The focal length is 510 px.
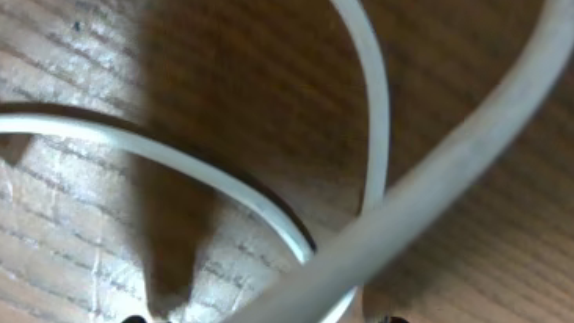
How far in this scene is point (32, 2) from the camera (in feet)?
0.25

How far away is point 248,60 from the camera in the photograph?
0.266ft

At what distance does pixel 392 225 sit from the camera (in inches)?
3.70

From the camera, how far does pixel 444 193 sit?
91 mm

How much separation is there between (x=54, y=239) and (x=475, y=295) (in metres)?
0.08

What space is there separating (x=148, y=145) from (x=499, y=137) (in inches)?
2.35

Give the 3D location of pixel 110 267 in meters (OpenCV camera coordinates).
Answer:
(-0.033, 0.020, 0.094)

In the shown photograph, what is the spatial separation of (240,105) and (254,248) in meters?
0.03

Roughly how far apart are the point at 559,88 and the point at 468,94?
1.5cm

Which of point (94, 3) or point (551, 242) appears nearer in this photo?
point (94, 3)

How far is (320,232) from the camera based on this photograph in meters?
0.09

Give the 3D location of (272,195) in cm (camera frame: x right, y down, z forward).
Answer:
(-0.3, 0.6, 9.1)

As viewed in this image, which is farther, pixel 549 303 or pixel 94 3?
pixel 549 303

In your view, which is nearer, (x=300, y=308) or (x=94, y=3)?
(x=94, y=3)

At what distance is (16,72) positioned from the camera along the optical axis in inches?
3.11

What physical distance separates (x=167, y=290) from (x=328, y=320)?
0.03 m

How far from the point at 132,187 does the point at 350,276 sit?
0.04 m

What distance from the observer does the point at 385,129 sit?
8.7 cm

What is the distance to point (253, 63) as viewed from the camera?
0.267 feet

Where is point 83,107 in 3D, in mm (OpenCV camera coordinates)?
(-33, -9, 82)

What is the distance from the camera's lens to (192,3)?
0.08 meters
